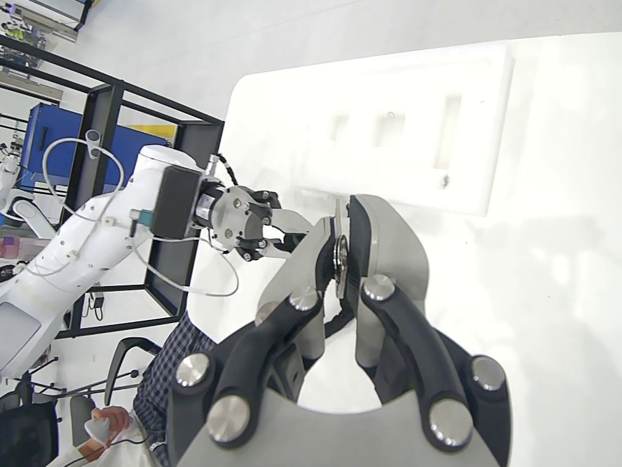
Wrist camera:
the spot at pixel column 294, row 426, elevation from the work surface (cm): 34.2
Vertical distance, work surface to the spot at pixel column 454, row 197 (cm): 3.3
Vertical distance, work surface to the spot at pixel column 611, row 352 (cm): 0.0
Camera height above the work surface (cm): 38.7
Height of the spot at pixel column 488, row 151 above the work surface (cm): 3.1
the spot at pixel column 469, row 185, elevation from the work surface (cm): 3.3
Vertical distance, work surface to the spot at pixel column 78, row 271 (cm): 27.0
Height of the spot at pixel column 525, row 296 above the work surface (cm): 0.0
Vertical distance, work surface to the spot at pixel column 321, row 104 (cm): 2.6
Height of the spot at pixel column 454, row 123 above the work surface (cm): 2.6
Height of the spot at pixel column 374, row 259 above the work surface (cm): 30.3
